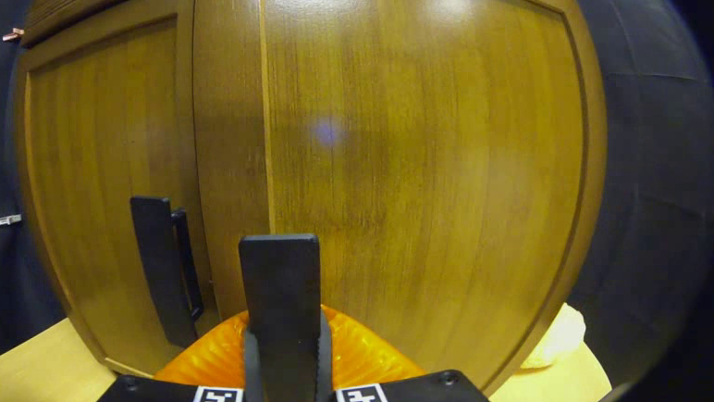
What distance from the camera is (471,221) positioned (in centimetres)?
16.1

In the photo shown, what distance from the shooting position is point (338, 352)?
3.60 inches

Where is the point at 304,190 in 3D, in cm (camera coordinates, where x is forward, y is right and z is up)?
(14.3, -2.5, 0.6)

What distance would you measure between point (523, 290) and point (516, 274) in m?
0.020

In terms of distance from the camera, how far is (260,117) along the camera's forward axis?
11.8 centimetres

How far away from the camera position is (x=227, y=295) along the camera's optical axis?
0.137 m

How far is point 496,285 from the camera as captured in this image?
7.04 inches

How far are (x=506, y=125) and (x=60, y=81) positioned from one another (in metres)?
0.286

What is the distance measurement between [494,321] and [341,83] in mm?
209

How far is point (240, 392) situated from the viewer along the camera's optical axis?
63 mm

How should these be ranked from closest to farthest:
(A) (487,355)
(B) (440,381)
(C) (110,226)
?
(B) (440,381), (C) (110,226), (A) (487,355)

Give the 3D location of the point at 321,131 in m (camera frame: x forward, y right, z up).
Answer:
(0.135, -0.016, 0.037)

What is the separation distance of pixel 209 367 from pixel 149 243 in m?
0.083

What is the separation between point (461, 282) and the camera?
0.174 metres

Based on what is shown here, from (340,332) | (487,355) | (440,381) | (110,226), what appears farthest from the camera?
(487,355)

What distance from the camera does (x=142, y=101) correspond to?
12.0 centimetres

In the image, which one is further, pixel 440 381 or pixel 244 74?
pixel 244 74

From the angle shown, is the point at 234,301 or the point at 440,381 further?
the point at 234,301

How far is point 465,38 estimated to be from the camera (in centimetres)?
12.8

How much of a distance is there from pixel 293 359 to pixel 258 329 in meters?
0.020

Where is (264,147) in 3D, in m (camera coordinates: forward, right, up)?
(0.122, -0.040, 0.026)

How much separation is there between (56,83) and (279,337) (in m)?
0.229

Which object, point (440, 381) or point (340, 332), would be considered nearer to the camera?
point (440, 381)
